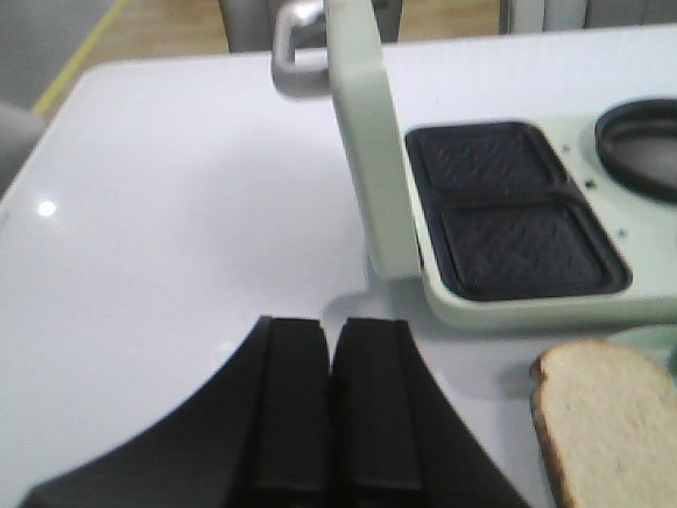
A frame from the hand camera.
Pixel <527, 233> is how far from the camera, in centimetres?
roughly 46.7 cm
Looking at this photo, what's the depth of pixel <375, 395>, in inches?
roughly 3.6 in
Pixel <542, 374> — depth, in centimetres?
roughly 39.1 cm
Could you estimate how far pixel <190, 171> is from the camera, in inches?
roughly 25.5 in
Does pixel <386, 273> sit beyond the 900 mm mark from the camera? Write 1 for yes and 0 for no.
0
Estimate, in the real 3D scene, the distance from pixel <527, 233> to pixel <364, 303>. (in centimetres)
roughly 14.6 cm
